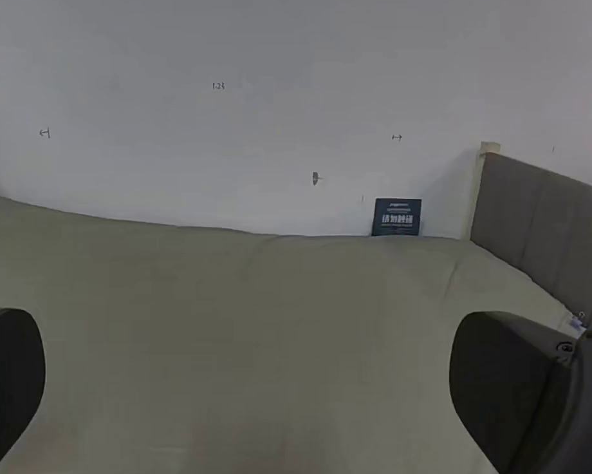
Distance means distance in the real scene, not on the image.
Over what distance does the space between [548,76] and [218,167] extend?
1333 millimetres

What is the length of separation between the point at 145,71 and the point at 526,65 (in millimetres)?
1403

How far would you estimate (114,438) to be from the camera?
1.380 feet

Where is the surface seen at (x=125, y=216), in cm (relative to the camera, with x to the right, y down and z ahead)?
(-59.0, -5.1, 118.5)

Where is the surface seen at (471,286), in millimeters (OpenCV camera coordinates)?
(453, 148, 899)

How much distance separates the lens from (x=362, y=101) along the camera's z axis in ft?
3.68

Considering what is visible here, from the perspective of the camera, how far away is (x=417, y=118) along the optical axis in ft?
3.81

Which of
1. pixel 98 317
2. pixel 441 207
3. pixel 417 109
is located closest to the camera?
pixel 98 317

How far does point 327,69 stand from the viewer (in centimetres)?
107.0

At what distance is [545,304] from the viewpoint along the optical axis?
75.1cm

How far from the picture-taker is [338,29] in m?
1.02

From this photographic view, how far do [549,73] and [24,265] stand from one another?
73.61 inches

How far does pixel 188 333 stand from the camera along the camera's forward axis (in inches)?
26.30

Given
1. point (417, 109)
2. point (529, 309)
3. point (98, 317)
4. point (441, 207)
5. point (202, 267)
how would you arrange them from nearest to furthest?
1. point (98, 317)
2. point (529, 309)
3. point (202, 267)
4. point (417, 109)
5. point (441, 207)

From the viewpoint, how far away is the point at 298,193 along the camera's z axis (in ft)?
3.99

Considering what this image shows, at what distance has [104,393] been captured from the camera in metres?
0.49

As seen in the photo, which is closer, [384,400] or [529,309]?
[384,400]

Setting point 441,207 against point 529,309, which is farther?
point 441,207

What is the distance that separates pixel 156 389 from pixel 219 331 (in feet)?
0.61

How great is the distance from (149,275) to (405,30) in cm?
107.0

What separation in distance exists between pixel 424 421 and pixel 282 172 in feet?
2.85

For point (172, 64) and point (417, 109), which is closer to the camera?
point (172, 64)

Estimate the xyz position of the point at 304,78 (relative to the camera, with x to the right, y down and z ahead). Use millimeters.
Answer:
(32, -493, 1073)
